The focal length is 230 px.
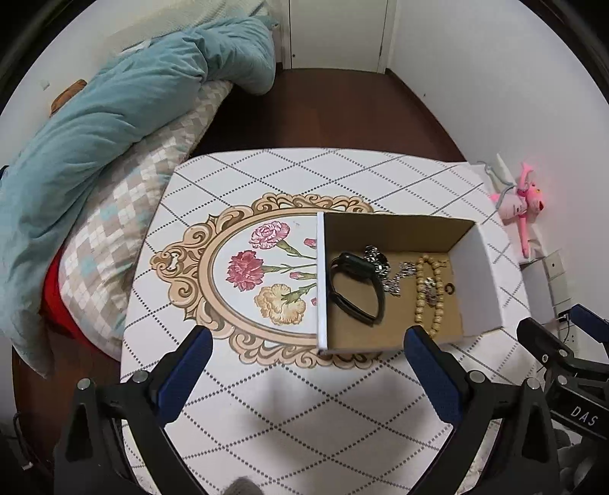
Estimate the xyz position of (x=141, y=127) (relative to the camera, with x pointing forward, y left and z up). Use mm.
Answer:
(291, 298, 237)

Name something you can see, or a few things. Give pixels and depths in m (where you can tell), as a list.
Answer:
- open cardboard box (474,281): 0.207 m
- black band (356,287)
- silver chain (380,262)
- teal duvet (114,114)
- wooden bead bracelet (428,289)
- small dark ring (449,288)

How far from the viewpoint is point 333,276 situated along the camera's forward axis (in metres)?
0.25

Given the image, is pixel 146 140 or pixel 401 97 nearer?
pixel 146 140

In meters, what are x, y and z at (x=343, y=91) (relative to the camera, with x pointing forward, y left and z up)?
(1.323, -0.255, 1.180)

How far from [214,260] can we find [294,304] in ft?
0.35

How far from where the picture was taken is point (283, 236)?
0.898ft

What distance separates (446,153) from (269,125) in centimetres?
99.4

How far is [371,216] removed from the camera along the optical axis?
20.7 cm

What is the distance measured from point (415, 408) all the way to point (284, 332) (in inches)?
6.37

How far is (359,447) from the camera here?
170 mm

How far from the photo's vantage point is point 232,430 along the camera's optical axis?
17.8 centimetres

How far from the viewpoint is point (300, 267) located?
257 millimetres

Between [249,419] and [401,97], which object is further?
[401,97]

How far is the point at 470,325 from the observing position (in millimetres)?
206

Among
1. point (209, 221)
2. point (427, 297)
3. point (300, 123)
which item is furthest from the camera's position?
point (300, 123)

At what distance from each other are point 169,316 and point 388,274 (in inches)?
9.96

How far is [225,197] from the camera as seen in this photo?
0.30 meters
